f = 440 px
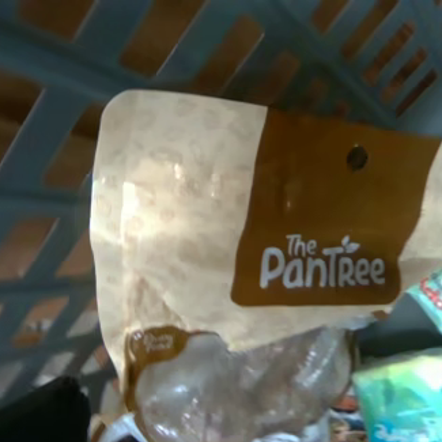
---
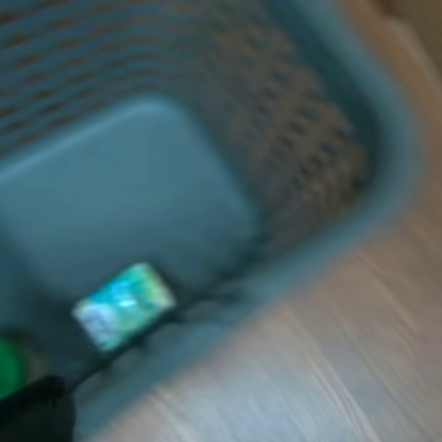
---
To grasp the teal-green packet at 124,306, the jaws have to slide left.
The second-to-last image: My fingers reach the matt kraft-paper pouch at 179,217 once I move 3.3 cm left, 2.0 cm up and 5.4 cm forward.
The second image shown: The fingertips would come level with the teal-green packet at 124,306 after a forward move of 28.7 cm.
